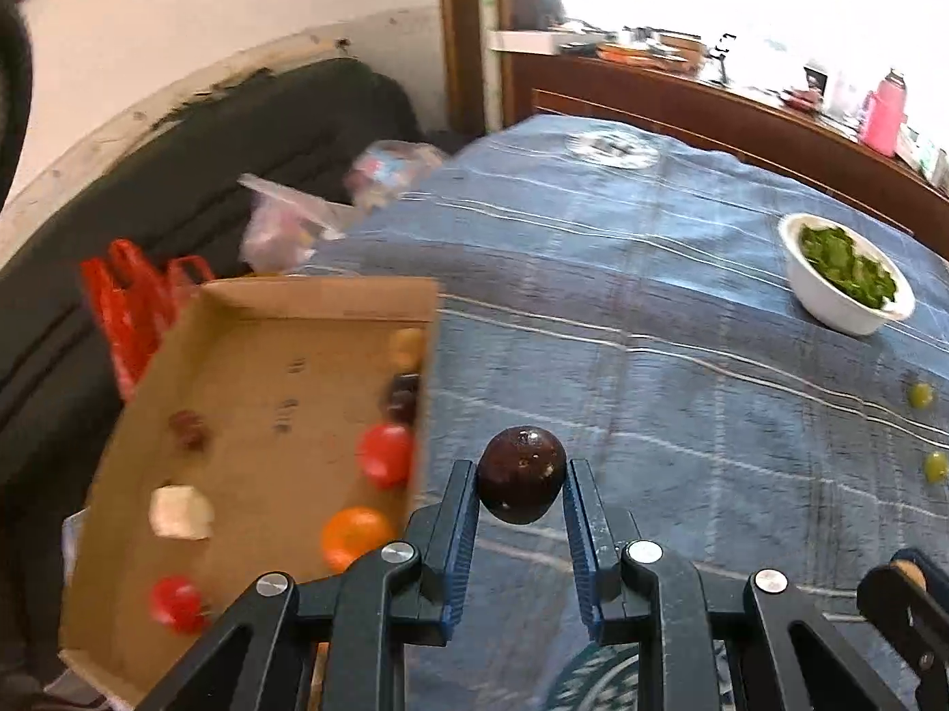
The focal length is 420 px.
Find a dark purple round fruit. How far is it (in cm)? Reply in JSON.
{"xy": [520, 474], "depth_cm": 11.0}
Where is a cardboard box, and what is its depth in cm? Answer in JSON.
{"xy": [267, 353], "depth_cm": 27.1}
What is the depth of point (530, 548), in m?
0.199
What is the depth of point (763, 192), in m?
0.467
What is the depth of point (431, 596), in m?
0.072
